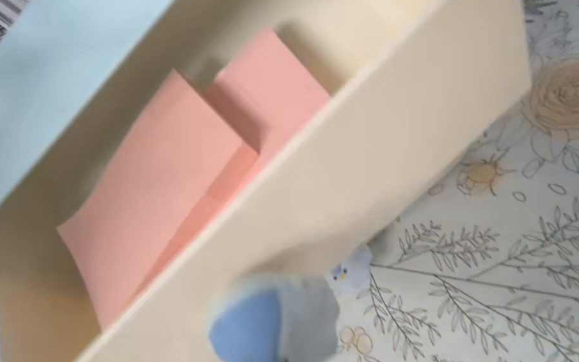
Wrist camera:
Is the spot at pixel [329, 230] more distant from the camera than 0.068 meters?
yes

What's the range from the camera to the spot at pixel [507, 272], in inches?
around 7.8 inches

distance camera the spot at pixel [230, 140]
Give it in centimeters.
around 13.7 centimeters

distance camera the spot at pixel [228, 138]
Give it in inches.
around 5.4 inches

